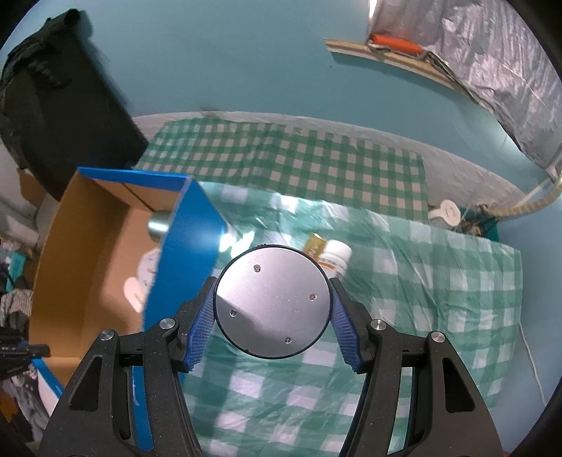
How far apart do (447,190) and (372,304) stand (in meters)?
0.91

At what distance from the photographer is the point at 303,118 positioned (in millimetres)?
711

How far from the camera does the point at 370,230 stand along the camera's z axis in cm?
24.4

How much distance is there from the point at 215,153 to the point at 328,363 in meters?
0.77

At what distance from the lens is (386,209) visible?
0.61 meters

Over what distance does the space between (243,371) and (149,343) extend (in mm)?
181

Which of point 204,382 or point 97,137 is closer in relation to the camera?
point 204,382

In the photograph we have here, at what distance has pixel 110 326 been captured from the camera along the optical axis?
22.8 cm

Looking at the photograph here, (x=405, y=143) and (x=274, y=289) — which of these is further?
(x=405, y=143)

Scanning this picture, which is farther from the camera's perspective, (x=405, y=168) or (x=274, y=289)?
(x=405, y=168)

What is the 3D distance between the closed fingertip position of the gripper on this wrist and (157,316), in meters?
0.10

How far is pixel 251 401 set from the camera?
0.602ft

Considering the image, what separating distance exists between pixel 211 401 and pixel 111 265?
0.24 metres

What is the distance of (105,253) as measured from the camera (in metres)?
0.27

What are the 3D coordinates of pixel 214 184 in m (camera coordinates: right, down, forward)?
(-0.081, -0.060, 0.293)

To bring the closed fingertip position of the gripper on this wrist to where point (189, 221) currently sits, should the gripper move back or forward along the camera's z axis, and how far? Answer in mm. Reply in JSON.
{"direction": "forward", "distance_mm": 44}

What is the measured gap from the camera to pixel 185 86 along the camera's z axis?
2.209 ft

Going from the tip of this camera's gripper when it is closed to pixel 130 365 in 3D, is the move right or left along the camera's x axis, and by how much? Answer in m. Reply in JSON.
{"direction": "left", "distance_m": 0.058}

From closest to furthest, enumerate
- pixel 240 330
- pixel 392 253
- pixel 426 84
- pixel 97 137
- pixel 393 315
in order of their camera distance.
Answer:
pixel 240 330, pixel 393 315, pixel 392 253, pixel 426 84, pixel 97 137

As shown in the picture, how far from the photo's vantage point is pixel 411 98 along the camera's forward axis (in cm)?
47.1

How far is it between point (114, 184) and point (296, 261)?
0.26 m

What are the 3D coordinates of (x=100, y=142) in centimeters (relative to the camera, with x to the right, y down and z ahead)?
(-85.6, -42.5, 76.1)

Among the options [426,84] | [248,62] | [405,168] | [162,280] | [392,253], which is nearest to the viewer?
[162,280]

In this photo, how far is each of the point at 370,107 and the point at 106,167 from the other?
1.22 m

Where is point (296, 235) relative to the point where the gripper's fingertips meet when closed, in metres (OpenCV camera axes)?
(0.028, -0.027, 0.124)

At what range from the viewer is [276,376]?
19.4 cm

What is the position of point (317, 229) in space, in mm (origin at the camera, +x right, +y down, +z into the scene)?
(53, 2, 253)
